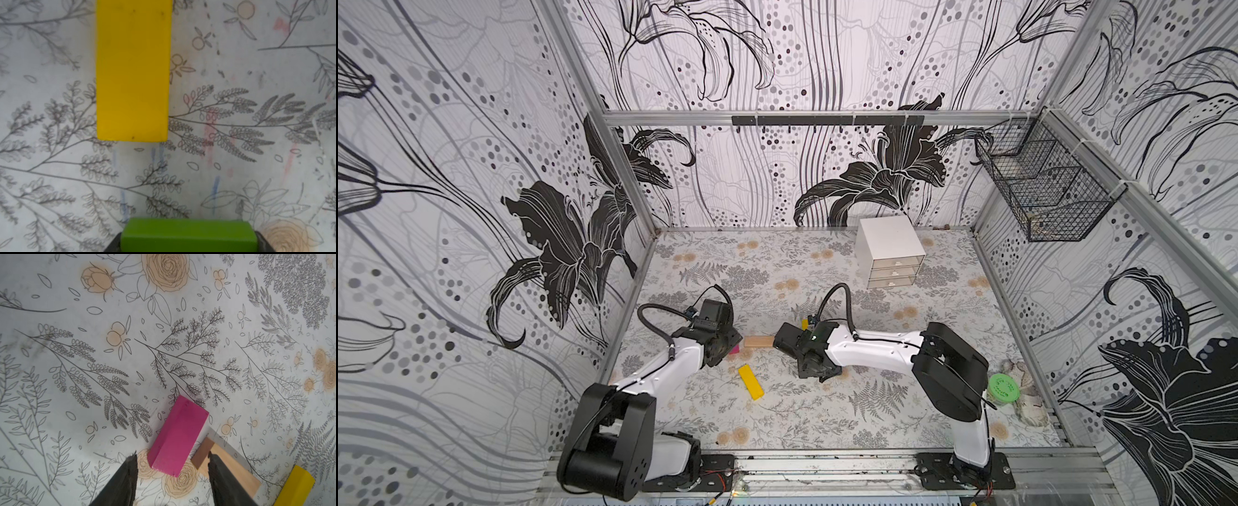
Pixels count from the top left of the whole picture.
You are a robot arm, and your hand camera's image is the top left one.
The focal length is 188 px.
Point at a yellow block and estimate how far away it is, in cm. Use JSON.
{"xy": [133, 55], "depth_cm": 7.6}
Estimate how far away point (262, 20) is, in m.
0.093
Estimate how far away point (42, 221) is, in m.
0.097
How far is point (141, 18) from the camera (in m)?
0.074
